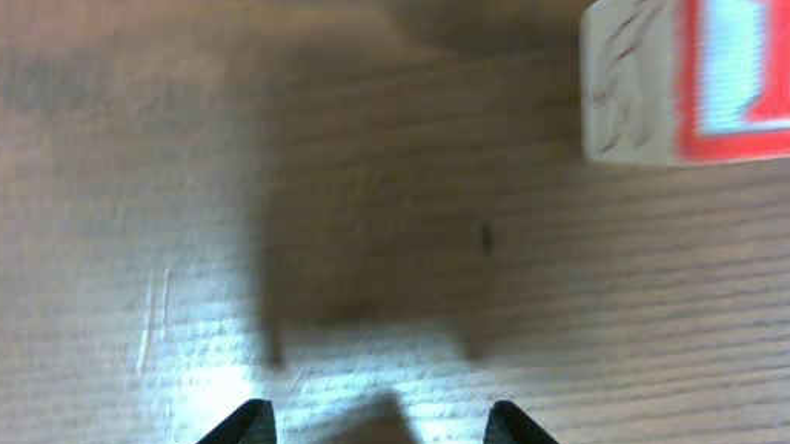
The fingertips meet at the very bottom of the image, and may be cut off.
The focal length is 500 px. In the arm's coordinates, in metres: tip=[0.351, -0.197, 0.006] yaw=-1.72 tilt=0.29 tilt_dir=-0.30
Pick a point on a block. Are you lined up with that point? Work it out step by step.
Block: pixel (721, 65)
Going straight down, the gripper lands at: (368, 389)
Offset right in the picture ≈ 0.048 m
Offset up in the picture ≈ 0.063 m
Picture right, in the arm's axes = (cos(yaw), sin(yaw)) = (cos(-1.72), sin(-1.72)) = (-0.149, -0.989)
Picture up, in the arm's axes = (-sin(yaw), cos(yaw)) = (0.989, -0.149)
Move = offset right × picture right + offset up × picture up = 0.048 × (-0.149, -0.989) + 0.063 × (0.989, -0.149) = (0.055, -0.057) m
New position = tip + move = (0.351, -0.197) + (0.055, -0.057) = (0.406, -0.254) m
Length of the move = √(0.055² + (-0.057)²) = 0.079 m
Lined up (within 0.02 m)? 0.079 ≥ 0.02, so no
